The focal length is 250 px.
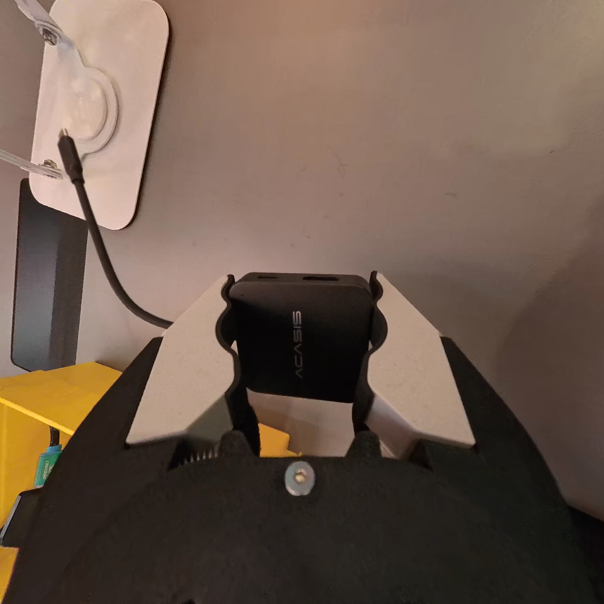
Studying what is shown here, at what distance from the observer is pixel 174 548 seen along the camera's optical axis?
0.041m

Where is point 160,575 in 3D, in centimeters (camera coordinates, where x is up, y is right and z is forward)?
(-4.1, -2.1, 3.8)

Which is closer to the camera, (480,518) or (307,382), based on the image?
(480,518)

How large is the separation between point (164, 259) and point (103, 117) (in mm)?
160

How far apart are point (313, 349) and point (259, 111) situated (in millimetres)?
236

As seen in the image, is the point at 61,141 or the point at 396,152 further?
the point at 61,141

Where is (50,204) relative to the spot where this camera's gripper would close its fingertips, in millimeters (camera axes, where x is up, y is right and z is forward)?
(102, -306, 156)

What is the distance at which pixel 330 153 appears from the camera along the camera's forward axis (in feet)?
0.729

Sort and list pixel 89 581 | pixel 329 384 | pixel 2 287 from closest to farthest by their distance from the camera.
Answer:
1. pixel 89 581
2. pixel 329 384
3. pixel 2 287

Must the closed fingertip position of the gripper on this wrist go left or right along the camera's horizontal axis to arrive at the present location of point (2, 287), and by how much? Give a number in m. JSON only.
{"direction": "left", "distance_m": 0.414}

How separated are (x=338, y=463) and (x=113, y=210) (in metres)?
0.346

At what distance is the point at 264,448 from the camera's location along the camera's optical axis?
0.228 metres

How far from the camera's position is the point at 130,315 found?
296mm

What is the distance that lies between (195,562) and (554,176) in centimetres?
27.8

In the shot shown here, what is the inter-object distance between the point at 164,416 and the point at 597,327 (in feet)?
0.908

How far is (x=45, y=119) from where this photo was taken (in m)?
0.297

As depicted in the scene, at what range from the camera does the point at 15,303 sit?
0.346 m

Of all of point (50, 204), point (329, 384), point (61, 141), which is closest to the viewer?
point (329, 384)

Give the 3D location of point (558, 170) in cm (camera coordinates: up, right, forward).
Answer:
(9.5, 18.4, 18.2)

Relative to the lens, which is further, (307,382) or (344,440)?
(344,440)

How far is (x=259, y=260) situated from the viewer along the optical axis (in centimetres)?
24.9

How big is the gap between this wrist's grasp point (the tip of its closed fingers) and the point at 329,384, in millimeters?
65

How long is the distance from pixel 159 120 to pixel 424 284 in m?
0.309

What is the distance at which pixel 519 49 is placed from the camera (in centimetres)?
18.2

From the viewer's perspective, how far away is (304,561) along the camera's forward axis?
0.130ft

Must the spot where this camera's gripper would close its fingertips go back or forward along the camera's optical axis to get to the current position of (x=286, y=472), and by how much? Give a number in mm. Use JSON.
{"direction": "back", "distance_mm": 101}

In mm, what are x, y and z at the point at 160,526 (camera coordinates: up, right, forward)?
(-38, -24, 43)
